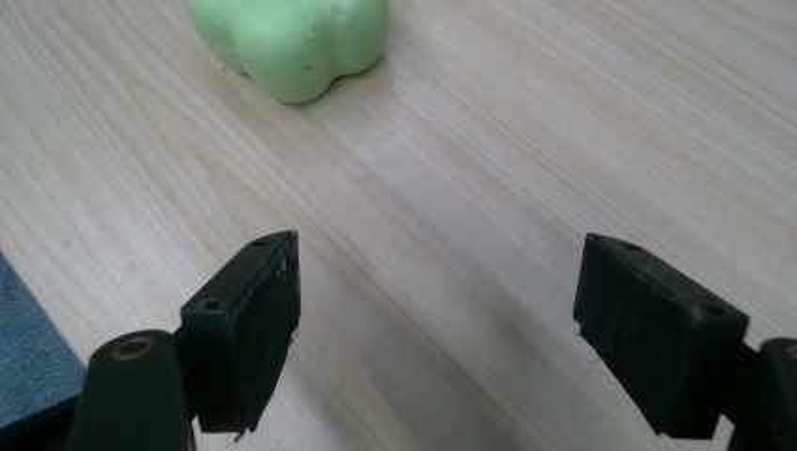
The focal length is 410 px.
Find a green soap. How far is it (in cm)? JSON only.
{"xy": [297, 42], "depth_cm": 12.0}
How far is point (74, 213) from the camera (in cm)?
14.1
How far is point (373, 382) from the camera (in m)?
0.122
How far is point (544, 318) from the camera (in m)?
0.126
